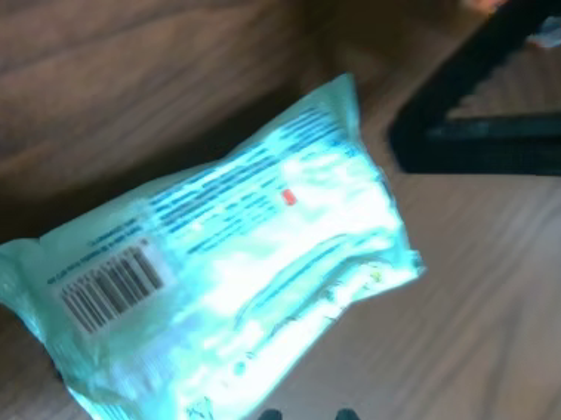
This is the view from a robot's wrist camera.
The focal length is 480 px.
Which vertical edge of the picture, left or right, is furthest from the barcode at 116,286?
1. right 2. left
1
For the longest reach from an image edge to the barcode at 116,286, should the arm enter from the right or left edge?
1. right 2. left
1
